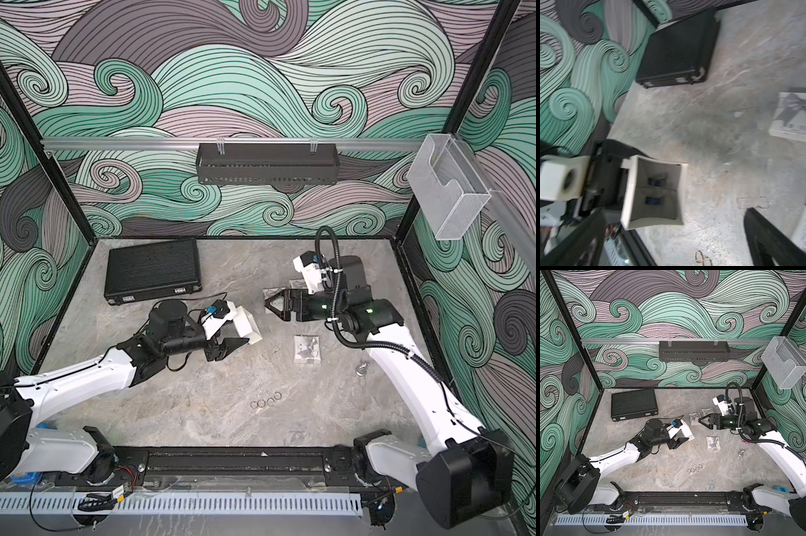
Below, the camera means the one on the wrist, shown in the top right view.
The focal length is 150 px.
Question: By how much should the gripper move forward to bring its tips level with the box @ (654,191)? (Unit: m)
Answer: 0.074 m

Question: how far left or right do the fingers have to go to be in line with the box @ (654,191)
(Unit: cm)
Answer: 2.4 cm to the left

